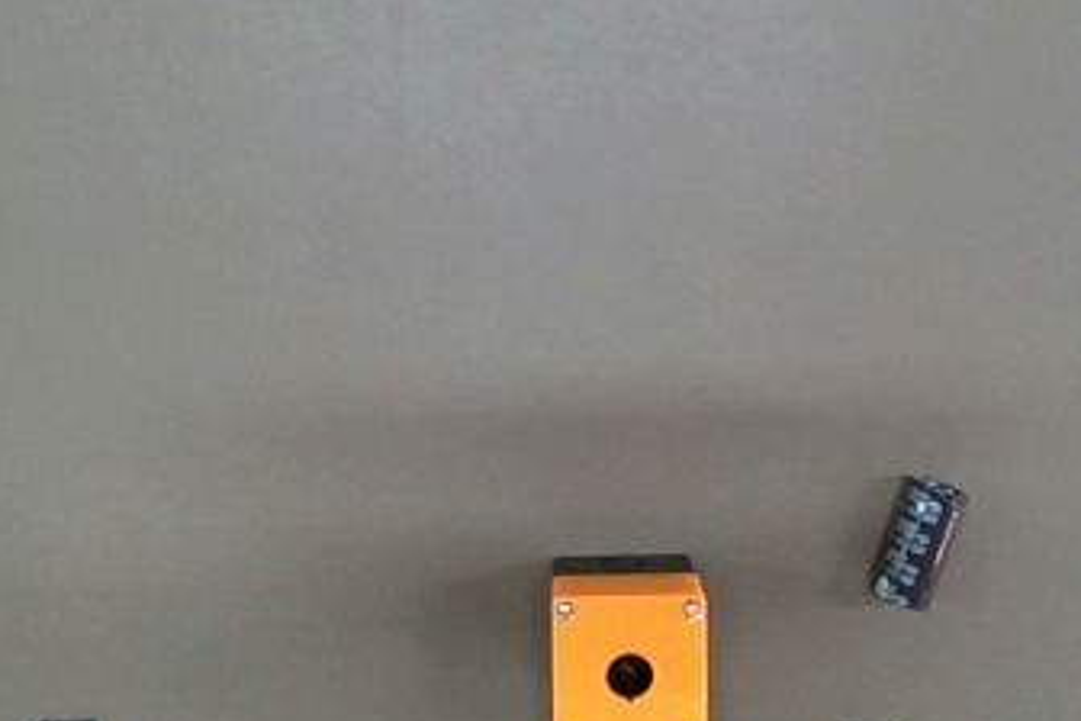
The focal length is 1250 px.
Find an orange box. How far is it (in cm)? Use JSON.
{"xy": [628, 616], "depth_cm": 58.0}
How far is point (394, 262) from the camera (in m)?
0.619
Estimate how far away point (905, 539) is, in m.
0.618
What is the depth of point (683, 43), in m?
0.608
